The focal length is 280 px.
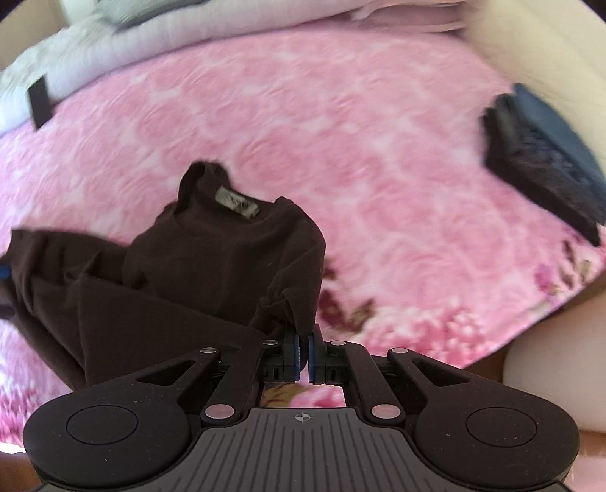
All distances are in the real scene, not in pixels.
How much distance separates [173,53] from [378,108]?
52.1 centimetres

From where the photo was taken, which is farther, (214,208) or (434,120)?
(434,120)

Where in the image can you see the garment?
(211, 257)

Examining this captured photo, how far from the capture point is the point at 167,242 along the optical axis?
10.61 inches

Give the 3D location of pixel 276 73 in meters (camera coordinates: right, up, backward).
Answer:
(-0.034, 0.384, -0.467)

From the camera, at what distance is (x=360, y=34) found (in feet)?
1.750

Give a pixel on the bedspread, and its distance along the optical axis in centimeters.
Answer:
(341, 131), 41.8 centimeters

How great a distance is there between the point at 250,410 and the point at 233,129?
18.01 inches

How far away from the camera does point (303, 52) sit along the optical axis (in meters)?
0.494

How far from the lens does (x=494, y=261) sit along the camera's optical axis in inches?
13.54

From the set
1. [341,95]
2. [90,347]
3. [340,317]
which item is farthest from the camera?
[341,95]

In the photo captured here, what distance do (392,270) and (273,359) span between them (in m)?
0.281

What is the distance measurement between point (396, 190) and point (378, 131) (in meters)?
0.122

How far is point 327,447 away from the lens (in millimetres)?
48

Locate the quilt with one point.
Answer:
[189, 26]

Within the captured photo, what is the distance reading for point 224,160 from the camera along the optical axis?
1.314ft

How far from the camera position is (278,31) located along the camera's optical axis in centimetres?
53.5

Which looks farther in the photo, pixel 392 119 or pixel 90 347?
pixel 392 119

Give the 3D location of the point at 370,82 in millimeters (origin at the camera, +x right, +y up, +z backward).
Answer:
(153, 367, -462)

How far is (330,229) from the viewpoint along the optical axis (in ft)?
1.172
